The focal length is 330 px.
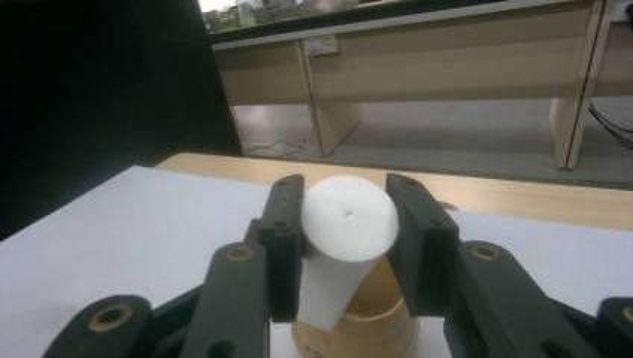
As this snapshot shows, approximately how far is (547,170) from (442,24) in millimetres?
820

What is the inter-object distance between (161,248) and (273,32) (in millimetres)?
1293

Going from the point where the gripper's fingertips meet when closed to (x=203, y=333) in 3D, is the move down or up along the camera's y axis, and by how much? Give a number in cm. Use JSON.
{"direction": "down", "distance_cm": 1.7}

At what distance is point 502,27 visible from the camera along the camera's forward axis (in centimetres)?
126.1

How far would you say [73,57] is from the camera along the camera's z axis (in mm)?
1138

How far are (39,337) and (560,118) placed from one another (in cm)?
192.4

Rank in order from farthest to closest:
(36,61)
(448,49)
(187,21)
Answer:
(448,49), (187,21), (36,61)

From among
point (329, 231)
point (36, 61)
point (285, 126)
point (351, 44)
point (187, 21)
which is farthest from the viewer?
point (285, 126)

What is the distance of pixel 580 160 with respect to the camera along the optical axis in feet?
4.915

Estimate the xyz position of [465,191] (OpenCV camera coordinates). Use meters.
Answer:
(0.179, 0.015, 0.390)

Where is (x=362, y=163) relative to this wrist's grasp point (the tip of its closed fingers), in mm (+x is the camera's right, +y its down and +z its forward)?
(250, -96, 1721)

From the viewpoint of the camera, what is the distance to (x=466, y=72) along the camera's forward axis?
1411 millimetres

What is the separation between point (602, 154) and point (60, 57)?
227.7cm

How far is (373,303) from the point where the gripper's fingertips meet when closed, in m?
0.143

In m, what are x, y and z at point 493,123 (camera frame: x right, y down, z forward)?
(1.081, -0.343, 1.971)

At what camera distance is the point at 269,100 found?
1879mm

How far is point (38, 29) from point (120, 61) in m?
0.254

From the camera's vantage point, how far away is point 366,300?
8.98 inches

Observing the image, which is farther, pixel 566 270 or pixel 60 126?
pixel 60 126

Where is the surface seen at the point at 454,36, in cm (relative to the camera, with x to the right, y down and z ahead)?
(57.4, -59.2, 133.9)

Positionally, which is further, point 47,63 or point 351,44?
point 351,44

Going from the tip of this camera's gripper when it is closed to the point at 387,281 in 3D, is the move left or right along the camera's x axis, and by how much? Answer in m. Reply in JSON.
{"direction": "right", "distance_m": 0.040}

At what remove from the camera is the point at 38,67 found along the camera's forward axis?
41.39 inches

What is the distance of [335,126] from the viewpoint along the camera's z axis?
6.484ft

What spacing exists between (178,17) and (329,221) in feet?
4.709

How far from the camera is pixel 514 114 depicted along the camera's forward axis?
2.025 meters

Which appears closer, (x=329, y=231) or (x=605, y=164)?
(x=329, y=231)
